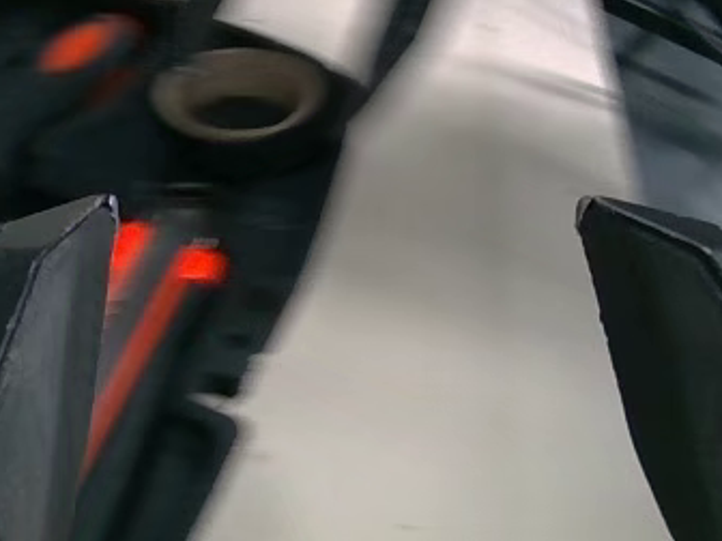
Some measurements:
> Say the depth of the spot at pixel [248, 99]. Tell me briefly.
About 259 millimeters from the camera.
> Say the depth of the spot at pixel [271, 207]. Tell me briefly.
About 230 millimeters from the camera.
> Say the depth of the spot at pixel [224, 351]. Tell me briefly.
About 195 millimeters from the camera.
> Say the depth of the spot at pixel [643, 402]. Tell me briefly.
About 93 millimeters from the camera.
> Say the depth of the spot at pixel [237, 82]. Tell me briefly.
About 259 millimeters from the camera.
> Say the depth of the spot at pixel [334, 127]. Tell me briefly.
About 248 millimeters from the camera.
